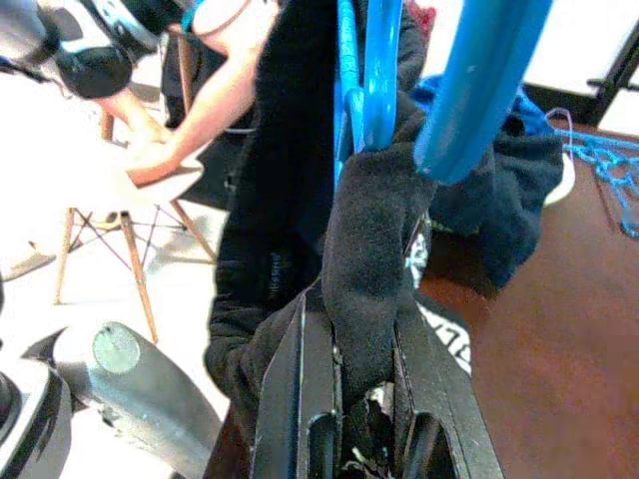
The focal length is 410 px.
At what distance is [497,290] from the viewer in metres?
0.45

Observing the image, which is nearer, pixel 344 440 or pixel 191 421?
pixel 344 440

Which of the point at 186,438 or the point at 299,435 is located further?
the point at 186,438

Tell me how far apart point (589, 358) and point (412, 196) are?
0.40 m

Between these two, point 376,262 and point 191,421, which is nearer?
point 376,262

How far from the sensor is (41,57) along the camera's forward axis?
1.034 ft

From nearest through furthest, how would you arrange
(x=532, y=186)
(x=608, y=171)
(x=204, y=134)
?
(x=532, y=186) < (x=608, y=171) < (x=204, y=134)

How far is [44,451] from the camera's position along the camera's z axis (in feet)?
1.22

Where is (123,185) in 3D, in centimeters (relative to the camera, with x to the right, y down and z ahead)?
(-44.7, -11.0, 91.7)

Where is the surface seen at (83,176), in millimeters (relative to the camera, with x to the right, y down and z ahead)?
(-543, -131, 923)

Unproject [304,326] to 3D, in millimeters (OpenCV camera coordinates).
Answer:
(-3, 18, 75)

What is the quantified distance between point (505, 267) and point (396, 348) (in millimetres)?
415

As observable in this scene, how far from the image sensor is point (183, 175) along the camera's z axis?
1.11 metres

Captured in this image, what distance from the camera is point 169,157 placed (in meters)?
1.07

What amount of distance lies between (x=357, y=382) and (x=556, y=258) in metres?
0.53

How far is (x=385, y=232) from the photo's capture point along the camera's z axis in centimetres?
7.5

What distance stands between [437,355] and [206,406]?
1.827ft

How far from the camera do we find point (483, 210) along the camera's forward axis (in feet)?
1.36

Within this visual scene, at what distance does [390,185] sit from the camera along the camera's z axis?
77 millimetres

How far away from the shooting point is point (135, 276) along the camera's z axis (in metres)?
1.17

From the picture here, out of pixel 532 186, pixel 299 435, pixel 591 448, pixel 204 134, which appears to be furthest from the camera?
pixel 204 134

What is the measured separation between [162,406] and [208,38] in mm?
853

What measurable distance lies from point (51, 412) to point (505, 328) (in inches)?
17.80
